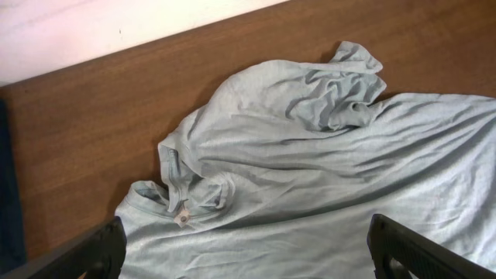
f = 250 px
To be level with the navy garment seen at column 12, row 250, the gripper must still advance 0.118 m.
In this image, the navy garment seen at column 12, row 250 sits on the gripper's left.
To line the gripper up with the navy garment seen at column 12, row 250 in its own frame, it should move 0.254 m left and 0.153 m down.
